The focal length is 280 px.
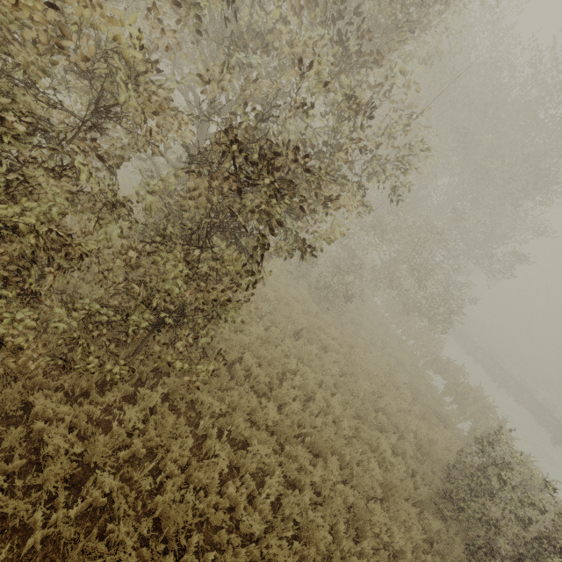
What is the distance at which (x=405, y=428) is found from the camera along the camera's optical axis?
429 inches

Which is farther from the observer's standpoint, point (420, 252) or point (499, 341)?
point (499, 341)

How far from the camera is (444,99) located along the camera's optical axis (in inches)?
578

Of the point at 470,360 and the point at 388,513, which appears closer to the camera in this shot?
the point at 388,513

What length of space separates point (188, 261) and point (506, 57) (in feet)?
57.2

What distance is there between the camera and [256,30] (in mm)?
4980

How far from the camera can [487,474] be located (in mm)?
7512

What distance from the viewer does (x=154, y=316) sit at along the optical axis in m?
5.14

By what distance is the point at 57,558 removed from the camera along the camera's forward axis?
3.62 metres

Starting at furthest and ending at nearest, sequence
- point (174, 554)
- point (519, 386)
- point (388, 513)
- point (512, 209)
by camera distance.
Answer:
point (519, 386) → point (512, 209) → point (388, 513) → point (174, 554)

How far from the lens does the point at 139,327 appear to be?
154 inches

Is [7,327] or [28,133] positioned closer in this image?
[28,133]

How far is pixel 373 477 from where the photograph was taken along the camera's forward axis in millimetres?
7664

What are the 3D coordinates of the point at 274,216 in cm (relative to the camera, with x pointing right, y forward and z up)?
(-8, 333, 77)

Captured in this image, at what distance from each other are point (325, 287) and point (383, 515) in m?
10.1

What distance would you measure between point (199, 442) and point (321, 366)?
5.37 meters

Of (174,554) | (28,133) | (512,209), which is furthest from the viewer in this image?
(512,209)

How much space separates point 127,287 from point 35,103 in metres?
2.84

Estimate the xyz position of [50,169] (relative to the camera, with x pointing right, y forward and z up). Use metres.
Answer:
(-2.59, 3.16, 1.25)

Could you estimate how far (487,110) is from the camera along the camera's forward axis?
43.7 ft

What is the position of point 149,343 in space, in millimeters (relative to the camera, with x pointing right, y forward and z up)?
(-3197, 6844, -1529)

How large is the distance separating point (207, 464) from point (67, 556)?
2127 mm

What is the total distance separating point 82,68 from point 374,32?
6.71m
